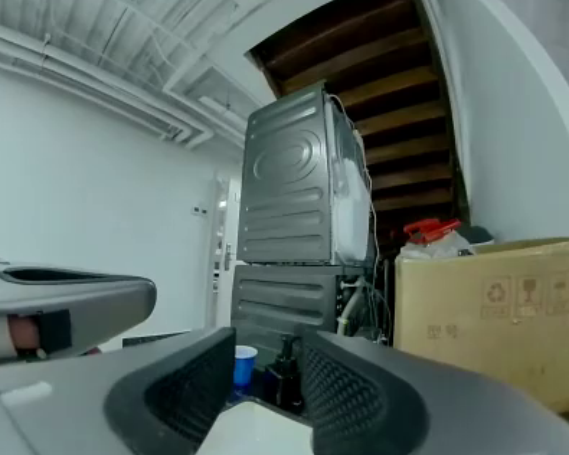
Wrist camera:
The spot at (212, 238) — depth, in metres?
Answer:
2.510 metres
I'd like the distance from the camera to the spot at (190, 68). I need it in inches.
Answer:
54.9 inches
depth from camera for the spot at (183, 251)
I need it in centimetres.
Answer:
223.1 centimetres
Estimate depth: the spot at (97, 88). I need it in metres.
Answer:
1.269 metres
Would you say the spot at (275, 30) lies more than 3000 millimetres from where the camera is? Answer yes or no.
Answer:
No
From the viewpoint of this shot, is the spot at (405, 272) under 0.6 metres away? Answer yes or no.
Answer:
Yes
